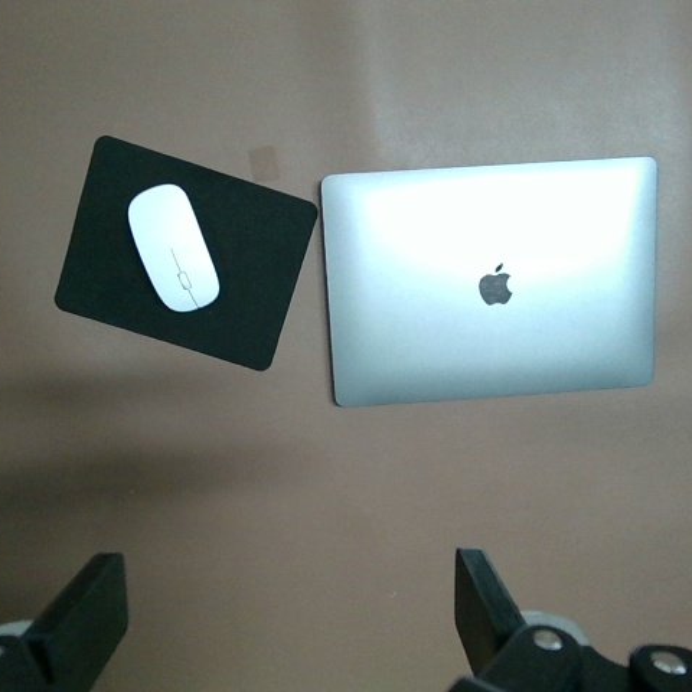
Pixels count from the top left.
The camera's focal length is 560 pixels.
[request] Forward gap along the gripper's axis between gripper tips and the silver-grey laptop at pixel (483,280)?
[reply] around 0.356 metres
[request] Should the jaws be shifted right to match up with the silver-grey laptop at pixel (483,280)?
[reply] yes
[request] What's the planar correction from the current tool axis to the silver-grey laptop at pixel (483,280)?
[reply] right: 0.151 metres / up: 0.097 metres
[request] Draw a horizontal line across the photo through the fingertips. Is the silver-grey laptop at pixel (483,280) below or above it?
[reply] above
